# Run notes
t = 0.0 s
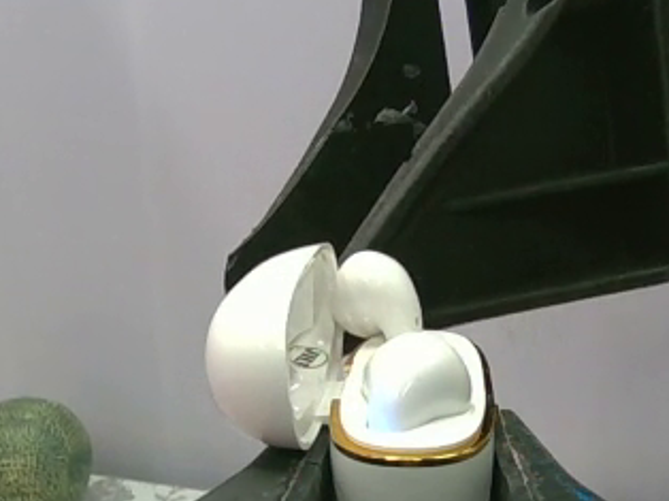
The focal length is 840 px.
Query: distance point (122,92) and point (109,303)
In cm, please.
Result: 22
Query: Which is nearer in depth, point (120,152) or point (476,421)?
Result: point (476,421)
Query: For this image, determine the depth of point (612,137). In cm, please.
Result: 18
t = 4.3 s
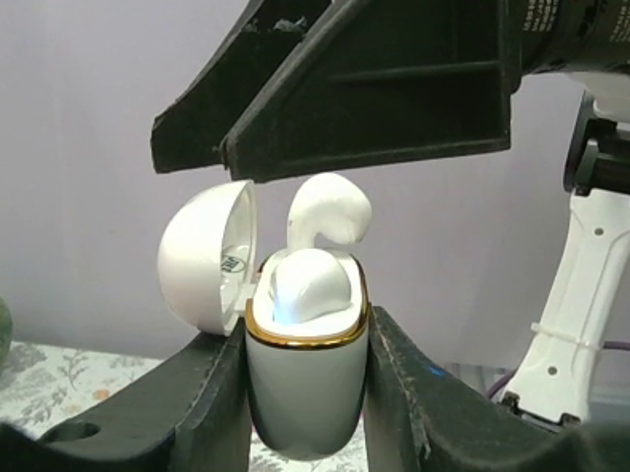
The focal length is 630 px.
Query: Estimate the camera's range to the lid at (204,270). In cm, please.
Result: 11
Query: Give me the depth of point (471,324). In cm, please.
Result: 79
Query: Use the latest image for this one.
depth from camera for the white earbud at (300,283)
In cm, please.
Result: 11
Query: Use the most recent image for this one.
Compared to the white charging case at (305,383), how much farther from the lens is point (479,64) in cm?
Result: 7
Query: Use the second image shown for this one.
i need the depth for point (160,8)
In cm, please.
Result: 70
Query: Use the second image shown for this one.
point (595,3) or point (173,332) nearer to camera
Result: point (595,3)
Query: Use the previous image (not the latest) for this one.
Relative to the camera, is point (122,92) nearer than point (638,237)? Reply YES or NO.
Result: NO
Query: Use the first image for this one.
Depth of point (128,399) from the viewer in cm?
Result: 91
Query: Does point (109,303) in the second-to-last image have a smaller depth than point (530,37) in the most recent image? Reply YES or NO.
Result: NO
